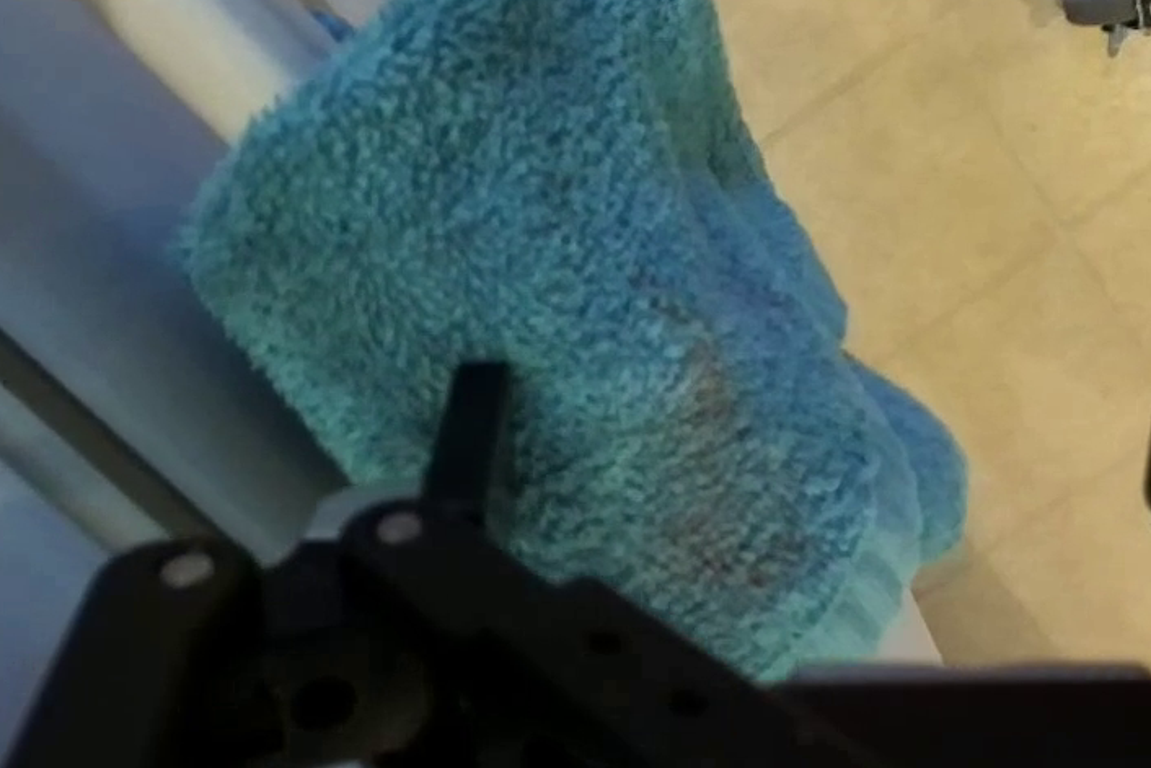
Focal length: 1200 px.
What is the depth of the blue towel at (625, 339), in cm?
16.7
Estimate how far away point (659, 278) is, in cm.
16.6
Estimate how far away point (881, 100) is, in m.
0.93
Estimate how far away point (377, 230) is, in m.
0.15
